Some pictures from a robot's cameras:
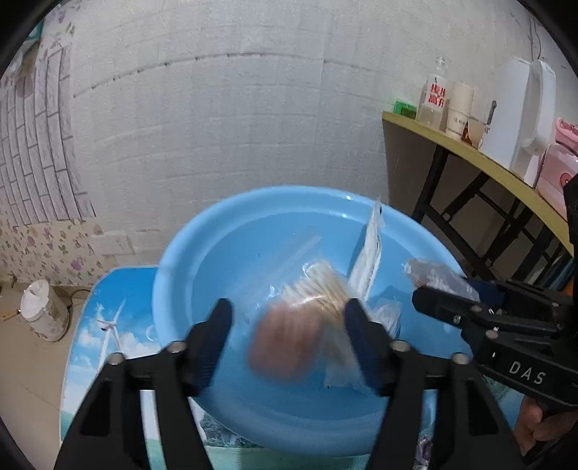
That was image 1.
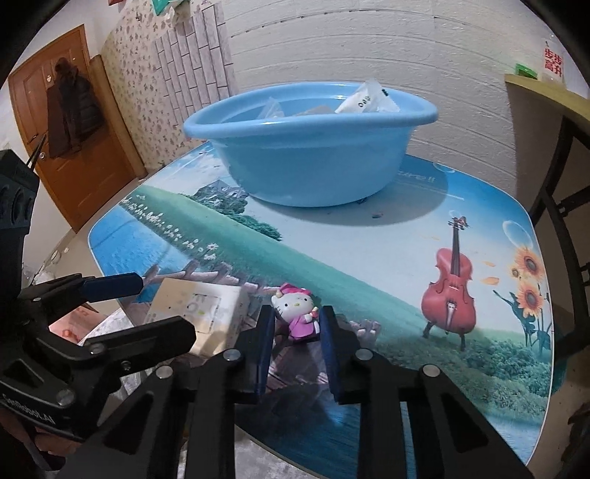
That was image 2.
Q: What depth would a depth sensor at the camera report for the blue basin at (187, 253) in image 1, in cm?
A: 16.4
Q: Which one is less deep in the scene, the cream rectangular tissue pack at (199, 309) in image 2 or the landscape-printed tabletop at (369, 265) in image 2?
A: cream rectangular tissue pack
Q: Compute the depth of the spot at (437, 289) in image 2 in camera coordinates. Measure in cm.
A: 13.7
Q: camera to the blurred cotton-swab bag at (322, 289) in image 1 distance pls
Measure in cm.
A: 14.9
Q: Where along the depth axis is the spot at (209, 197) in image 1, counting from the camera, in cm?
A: 59.0
